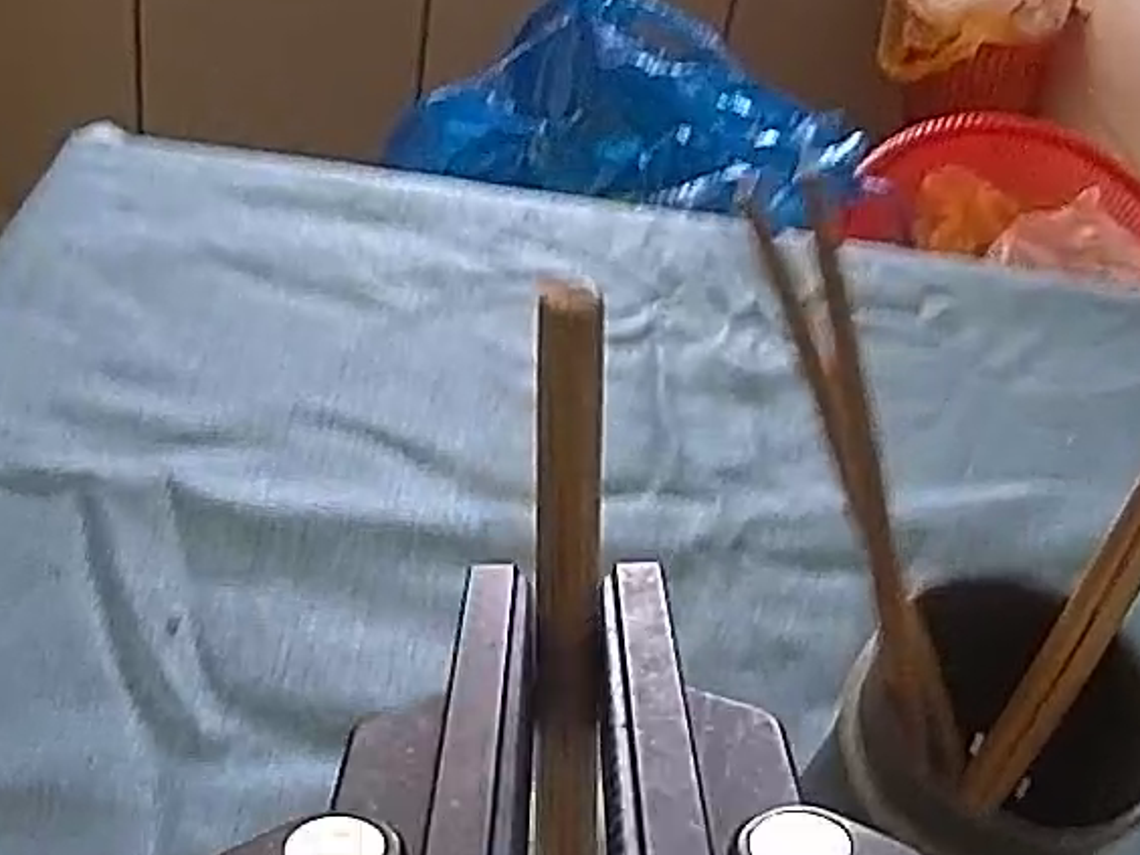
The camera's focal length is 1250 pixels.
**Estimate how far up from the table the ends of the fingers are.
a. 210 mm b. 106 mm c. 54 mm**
a

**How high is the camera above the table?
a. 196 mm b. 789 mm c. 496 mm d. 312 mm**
d

